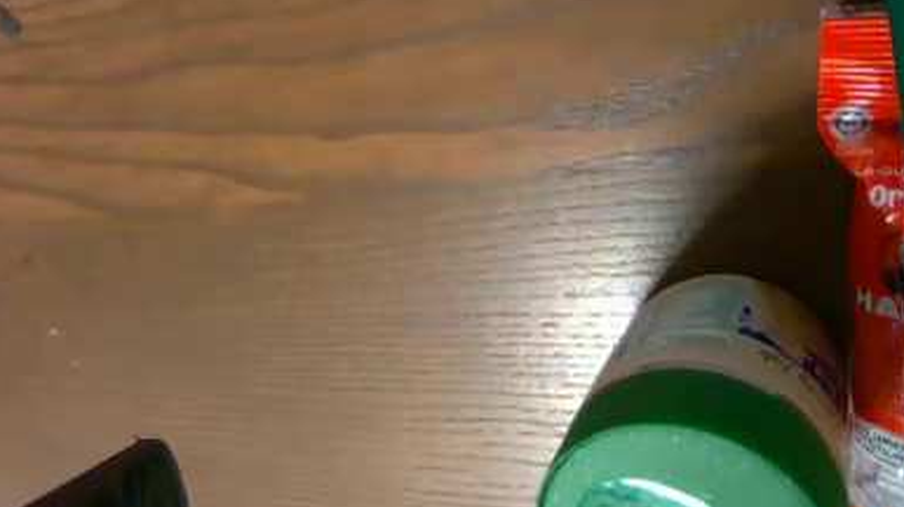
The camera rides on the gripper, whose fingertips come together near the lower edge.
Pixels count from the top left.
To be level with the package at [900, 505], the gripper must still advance 78 mm.
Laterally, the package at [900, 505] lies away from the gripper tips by 92 mm to the right.
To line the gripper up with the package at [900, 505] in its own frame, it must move 82 mm down.
